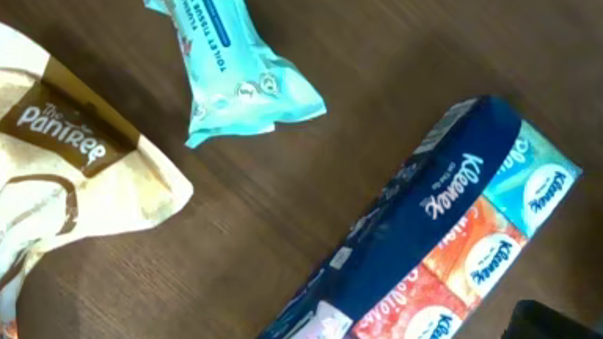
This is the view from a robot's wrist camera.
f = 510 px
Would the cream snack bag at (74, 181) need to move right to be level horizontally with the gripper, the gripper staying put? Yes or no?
Yes
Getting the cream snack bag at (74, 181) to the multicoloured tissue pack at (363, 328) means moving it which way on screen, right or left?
Right
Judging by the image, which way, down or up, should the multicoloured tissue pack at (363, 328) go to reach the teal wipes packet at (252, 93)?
Up
